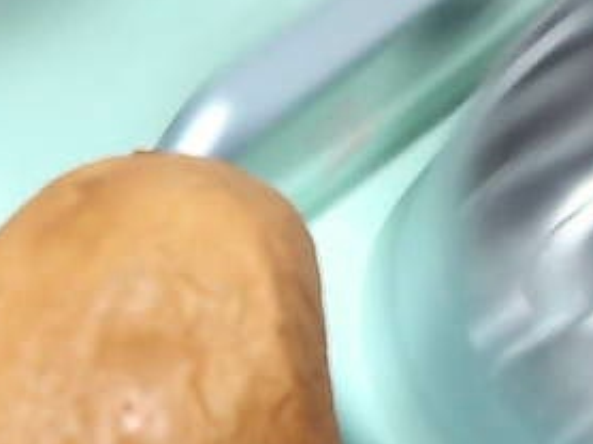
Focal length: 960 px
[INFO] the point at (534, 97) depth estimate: 281 mm
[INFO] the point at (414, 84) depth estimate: 342 mm
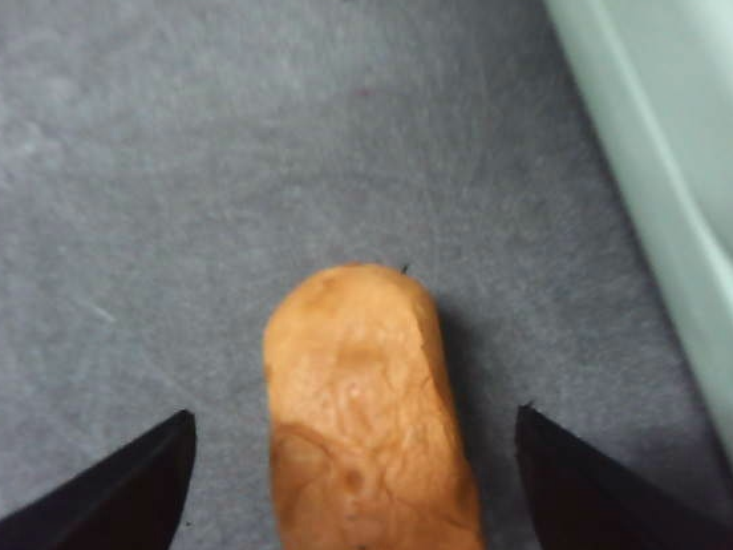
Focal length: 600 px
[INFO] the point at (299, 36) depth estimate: 222 mm
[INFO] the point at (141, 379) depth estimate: 188 mm
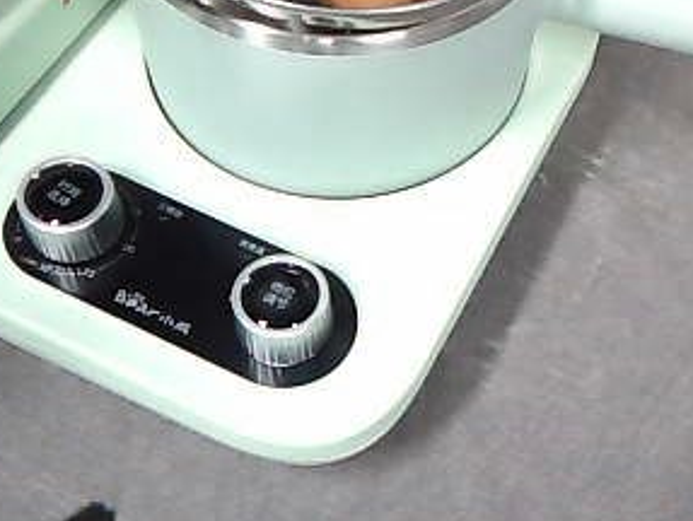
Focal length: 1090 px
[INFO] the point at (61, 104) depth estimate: 426 mm
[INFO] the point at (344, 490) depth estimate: 403 mm
